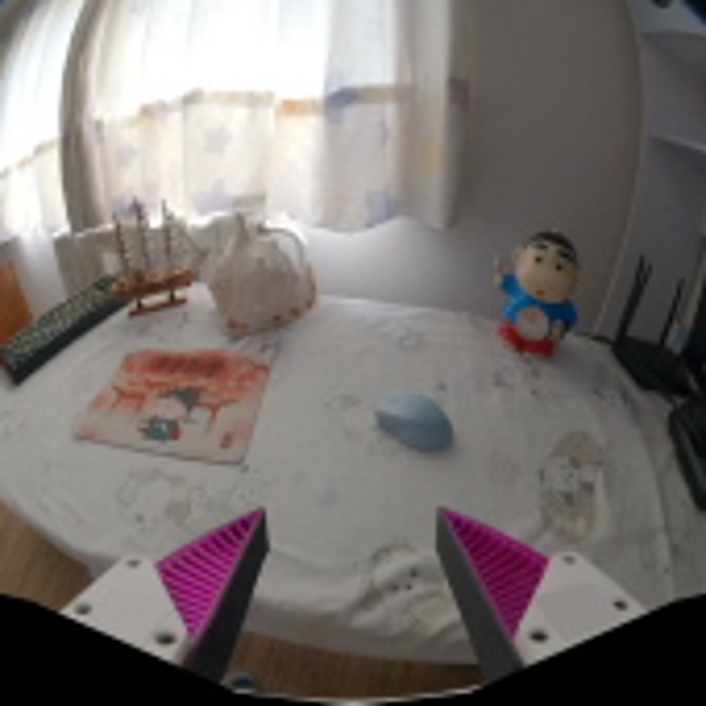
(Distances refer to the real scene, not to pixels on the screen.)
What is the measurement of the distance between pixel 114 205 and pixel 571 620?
1221 mm

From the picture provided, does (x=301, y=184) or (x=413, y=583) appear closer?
(x=413, y=583)

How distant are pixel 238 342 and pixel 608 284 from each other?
0.90 meters

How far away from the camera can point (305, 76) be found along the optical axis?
1.992ft

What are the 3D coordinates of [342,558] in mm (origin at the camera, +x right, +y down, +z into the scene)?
(-10, 194, 305)

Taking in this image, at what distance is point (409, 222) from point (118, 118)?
89.7 cm

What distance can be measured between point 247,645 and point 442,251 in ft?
4.05

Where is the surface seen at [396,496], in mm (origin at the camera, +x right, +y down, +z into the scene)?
(47, 153, 368)

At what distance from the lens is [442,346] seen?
1.977ft

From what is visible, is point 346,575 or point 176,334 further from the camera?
point 176,334

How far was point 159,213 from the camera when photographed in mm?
835

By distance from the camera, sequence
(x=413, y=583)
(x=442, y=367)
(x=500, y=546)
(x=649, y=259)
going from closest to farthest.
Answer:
(x=500, y=546)
(x=413, y=583)
(x=442, y=367)
(x=649, y=259)

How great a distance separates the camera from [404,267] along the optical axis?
90.4cm

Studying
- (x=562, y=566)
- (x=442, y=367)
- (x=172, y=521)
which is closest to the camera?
(x=562, y=566)

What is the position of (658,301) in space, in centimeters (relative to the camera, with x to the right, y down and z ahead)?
(84.8, -16.3, 72.9)

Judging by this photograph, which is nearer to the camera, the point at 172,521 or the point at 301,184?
the point at 172,521

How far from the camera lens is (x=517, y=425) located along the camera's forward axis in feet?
1.51

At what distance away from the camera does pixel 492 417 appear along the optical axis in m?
0.47

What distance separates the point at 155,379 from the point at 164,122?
2.299 ft

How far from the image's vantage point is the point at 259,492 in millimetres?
359

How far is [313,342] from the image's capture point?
591mm

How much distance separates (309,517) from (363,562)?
73 millimetres

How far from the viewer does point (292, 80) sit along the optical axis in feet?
2.01
